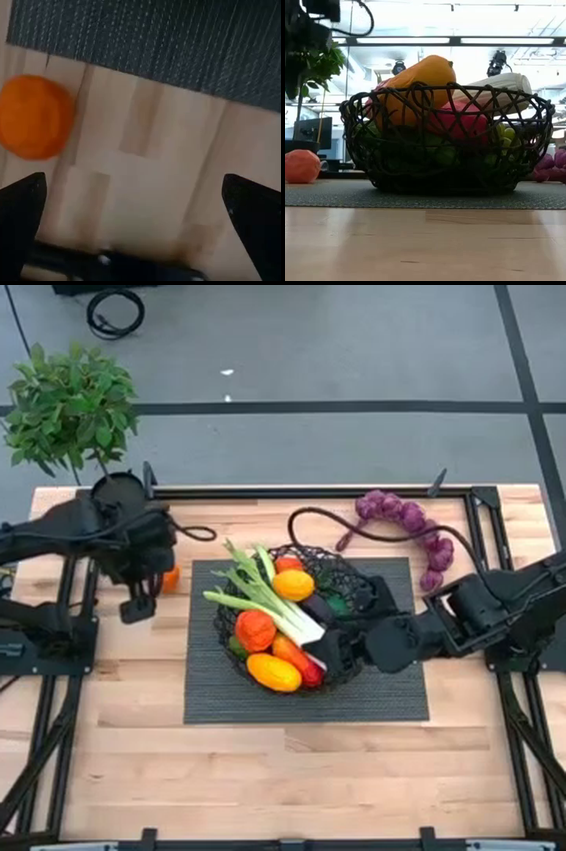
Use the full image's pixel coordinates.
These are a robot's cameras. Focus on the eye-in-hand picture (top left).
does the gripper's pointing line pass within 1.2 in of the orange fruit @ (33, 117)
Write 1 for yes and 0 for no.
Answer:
0
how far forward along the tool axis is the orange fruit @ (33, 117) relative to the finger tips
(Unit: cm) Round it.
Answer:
To be level with the orange fruit @ (33, 117), the gripper must still advance 10 cm.
